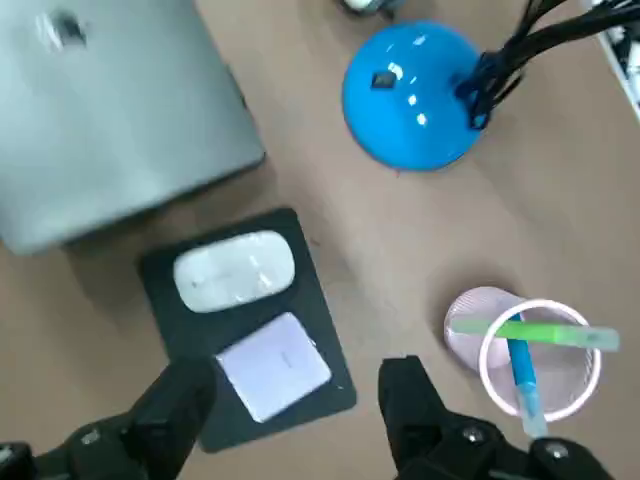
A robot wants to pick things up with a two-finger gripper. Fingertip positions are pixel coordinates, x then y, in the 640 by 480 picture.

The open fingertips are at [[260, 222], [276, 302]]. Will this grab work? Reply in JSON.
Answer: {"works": true}

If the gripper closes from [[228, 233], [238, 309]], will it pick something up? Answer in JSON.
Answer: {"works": true}

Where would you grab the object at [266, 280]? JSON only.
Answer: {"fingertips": [[225, 229], [248, 310]]}

